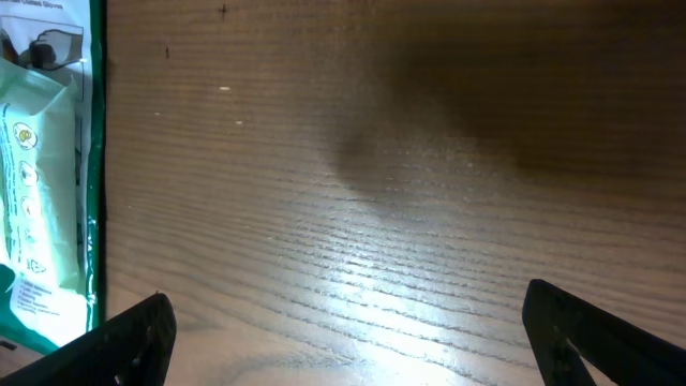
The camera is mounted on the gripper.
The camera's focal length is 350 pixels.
> If this photo were flipped left to right, which half would the pale green wipes packet seen at (x=36, y=101) appear in, left or right?
right
> A scan reads the image's pixels row by row starting from the top. Which does it reach first, the package seen at (x=50, y=28) or the pale green wipes packet seen at (x=36, y=101)?
the package
